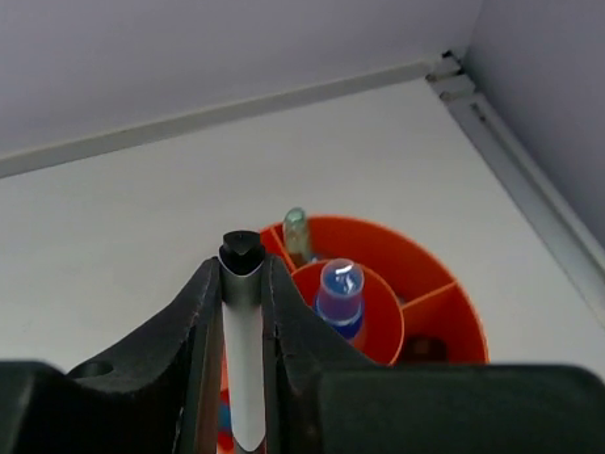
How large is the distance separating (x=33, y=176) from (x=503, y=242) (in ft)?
1.28

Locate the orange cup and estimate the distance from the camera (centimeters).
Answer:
(446, 312), 28.4 centimeters

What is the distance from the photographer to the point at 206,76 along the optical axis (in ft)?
1.52

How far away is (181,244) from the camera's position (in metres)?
0.40

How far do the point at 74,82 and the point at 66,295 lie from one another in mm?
181

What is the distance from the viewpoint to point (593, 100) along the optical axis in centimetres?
41.4

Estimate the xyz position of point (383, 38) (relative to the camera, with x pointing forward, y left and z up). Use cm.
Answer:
(50.3, -7.9, 18.3)

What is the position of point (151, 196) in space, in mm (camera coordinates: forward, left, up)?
(422, 125, 26)

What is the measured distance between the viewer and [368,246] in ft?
0.98

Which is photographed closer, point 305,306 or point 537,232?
point 305,306

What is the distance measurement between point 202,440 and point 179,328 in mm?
19

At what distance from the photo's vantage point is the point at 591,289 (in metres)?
0.40

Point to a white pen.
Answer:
(247,391)

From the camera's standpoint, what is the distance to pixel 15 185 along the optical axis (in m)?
0.43

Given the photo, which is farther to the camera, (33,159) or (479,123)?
(479,123)

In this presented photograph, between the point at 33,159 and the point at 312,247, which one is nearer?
the point at 312,247

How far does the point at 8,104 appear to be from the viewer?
0.41 meters

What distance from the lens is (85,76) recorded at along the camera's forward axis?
0.42 meters

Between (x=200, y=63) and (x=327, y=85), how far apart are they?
0.13 metres
